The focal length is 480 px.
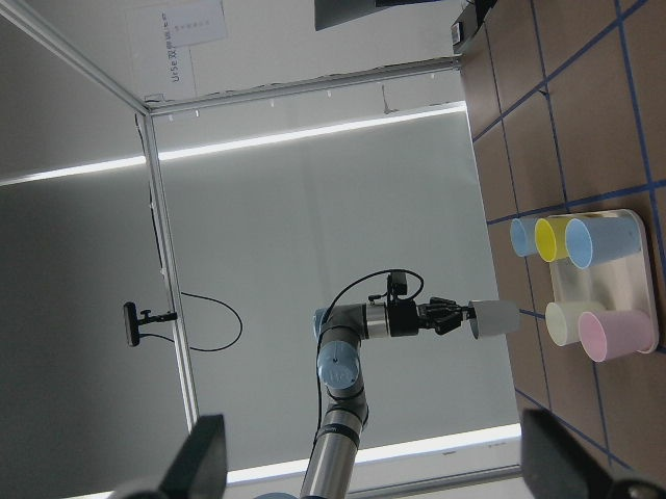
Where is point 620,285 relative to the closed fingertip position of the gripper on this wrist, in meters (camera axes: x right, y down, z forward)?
(0.449, 0.000, 0.619)

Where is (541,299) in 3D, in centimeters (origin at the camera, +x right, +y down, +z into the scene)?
(46.9, 11.5, 110.0)

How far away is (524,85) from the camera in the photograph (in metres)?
1.000

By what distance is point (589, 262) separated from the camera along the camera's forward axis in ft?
2.337

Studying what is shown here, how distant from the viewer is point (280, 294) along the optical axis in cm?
237.5

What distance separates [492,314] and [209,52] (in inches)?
87.86

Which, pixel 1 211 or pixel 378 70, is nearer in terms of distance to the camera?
pixel 378 70

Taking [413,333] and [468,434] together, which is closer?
[413,333]

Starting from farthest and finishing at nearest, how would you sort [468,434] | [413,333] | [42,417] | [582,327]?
[42,417]
[468,434]
[413,333]
[582,327]

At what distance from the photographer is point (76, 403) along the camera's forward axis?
8.109ft

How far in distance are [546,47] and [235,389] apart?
2056mm

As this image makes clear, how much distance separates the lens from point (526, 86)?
995mm

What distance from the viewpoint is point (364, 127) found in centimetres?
238.9

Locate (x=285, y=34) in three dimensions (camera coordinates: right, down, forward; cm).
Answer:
(-26.2, -113.5, 255.5)

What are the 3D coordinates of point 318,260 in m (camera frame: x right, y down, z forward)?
(-0.080, 0.053, 2.382)

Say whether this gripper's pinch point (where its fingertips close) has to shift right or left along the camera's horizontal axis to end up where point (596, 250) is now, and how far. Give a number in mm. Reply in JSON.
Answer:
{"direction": "right", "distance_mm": 363}

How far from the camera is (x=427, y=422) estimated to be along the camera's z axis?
232.6 centimetres

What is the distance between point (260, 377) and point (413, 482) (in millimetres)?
1157

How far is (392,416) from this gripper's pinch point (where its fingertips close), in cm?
228.8

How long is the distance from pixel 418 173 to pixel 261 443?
1550 millimetres

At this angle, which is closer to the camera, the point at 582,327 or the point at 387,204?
the point at 582,327

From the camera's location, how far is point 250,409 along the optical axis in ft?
7.887

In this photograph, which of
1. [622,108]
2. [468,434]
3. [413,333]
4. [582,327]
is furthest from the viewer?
[468,434]

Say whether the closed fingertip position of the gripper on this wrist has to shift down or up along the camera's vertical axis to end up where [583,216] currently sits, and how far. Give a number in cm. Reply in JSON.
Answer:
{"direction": "up", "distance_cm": 11.5}

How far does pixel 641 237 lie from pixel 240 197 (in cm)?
193.2

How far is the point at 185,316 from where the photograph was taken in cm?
142.0

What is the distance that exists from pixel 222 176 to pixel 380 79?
47.24 inches
